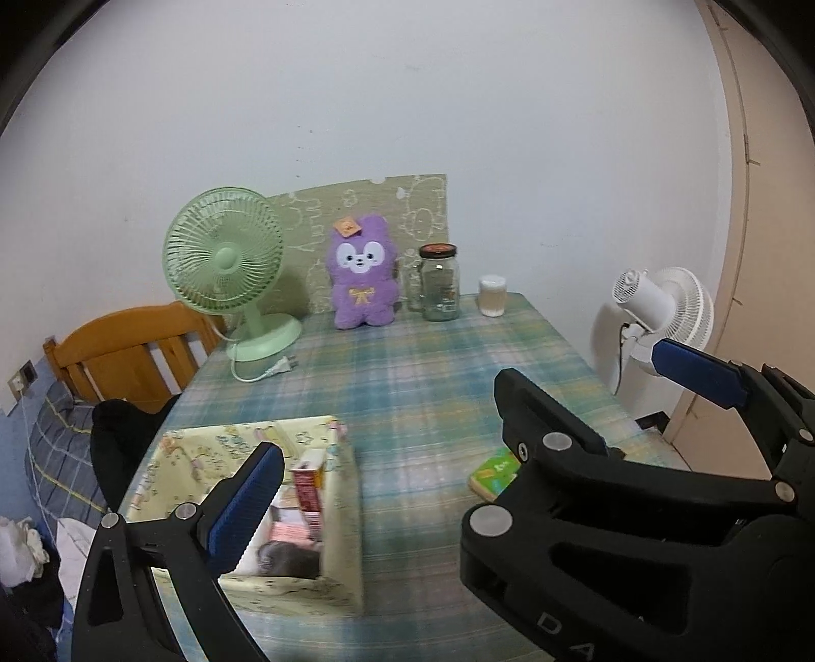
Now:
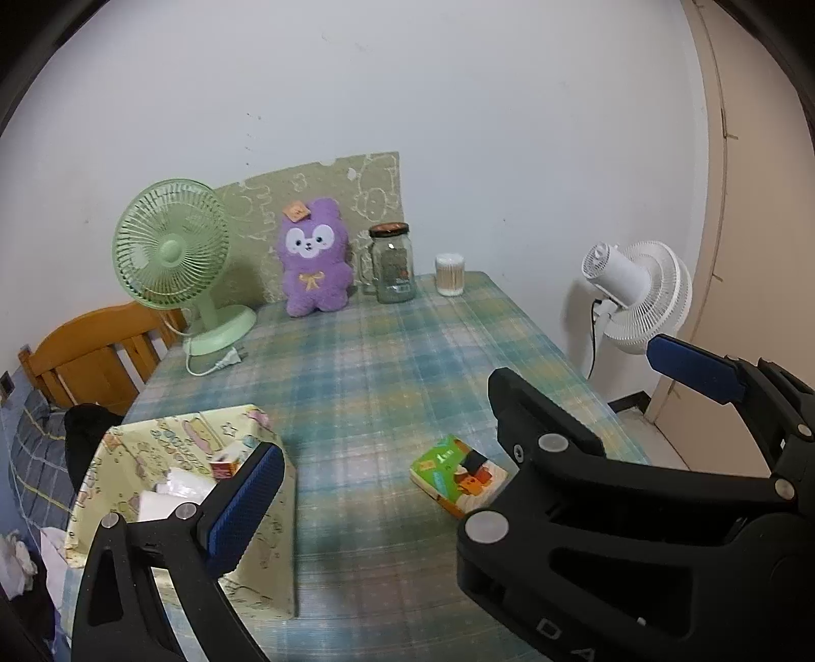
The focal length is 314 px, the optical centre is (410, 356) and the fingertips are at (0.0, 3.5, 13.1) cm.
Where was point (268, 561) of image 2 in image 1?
[351, 560]
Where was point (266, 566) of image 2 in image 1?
[350, 564]
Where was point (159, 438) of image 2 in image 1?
[224, 444]
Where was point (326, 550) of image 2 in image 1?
[392, 551]
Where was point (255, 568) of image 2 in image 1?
[342, 566]
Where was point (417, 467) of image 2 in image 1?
[477, 475]
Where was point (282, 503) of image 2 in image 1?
[348, 508]
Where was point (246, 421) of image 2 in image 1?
[325, 431]
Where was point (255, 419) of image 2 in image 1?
[336, 430]
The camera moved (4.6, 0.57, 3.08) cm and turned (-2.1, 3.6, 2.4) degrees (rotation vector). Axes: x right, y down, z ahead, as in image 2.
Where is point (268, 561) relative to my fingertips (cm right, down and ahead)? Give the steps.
In image 1: (351, 560)
Lens distortion: too large to triangulate
Depth by eye ~ 16.1 cm
Right of the camera ~ -9.5 cm
Down from the camera ~ 13.7 cm
Offset = (right, down, depth) - fingertips = (-9.5, 13.7, 16.1) - (0.0, 3.5, 13.1) = (-9.5, 10.2, 3.0) cm
Would closing now pinch that exact spot? no
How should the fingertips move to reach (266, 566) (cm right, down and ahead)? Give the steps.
In image 1: (350, 564)
Lens distortion: too large to triangulate
Depth by eye ~ 15.6 cm
Right of the camera ~ -9.5 cm
Down from the camera ~ 13.8 cm
Offset = (right, down, depth) - fingertips = (-9.5, 13.8, 15.6) - (0.0, 3.5, 13.1) = (-9.5, 10.3, 2.5) cm
Would closing now pinch that exact spot? no
